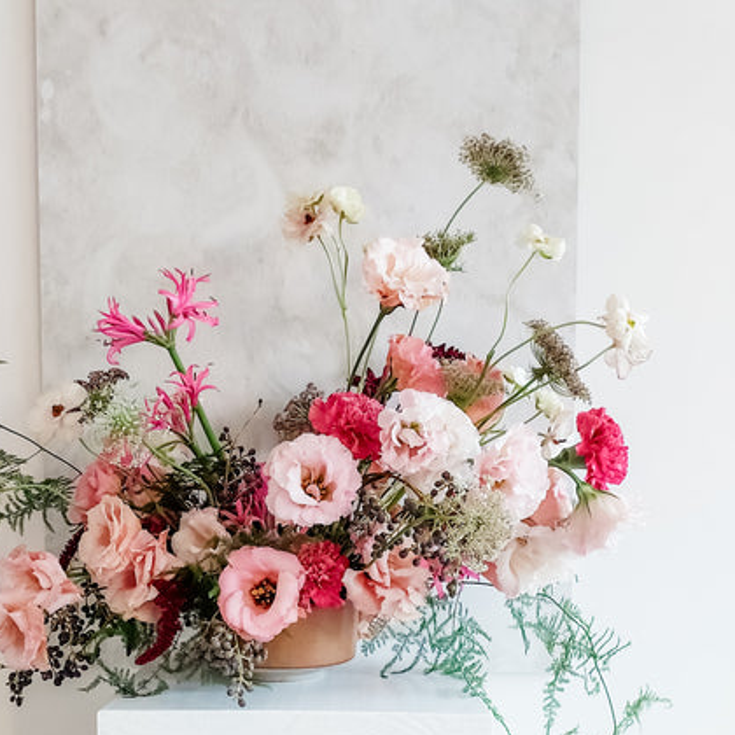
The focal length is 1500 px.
**Question:** what is distance of the floral arrangement located at (310,499) to the camera
In mm, please. A rough figure will do.
**Answer:** 1050

**Question:** Hey, which is nearer the camera, the red carnation located at (601,448) or the surface at (123,259)?
**Answer:** red carnation located at (601,448)

**Question:** What's the range from the camera to the terracotta vase located at (314,643) (mm)? A rough figure will do.
**Answer:** 1114

**Question:** how far away is the surface at (688,146) from the terracotta vase located at (314,643)
In mm, please. A rough figure will do.
**Answer:** 548

